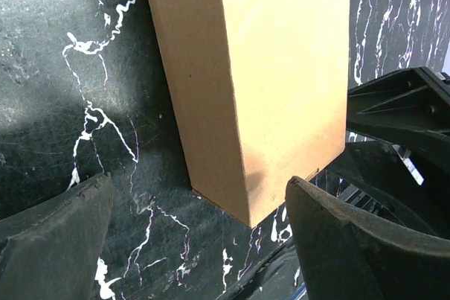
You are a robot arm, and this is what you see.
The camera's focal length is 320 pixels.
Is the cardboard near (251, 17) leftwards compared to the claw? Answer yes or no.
No.
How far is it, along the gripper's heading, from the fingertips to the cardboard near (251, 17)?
0.03 m.
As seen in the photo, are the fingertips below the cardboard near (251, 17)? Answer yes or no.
Yes.
